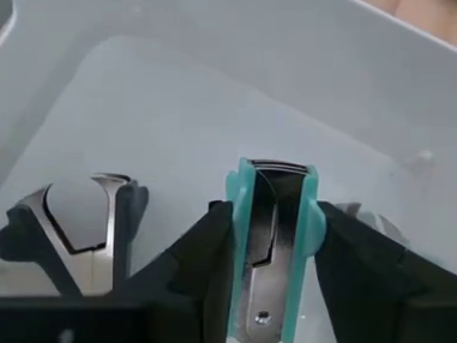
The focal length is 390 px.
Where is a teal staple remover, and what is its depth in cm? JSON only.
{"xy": [278, 218], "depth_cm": 10.5}
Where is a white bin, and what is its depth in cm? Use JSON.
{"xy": [180, 60], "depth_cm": 18.2}
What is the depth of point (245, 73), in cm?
17.2
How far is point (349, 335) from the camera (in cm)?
8.0
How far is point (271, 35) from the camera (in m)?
0.14
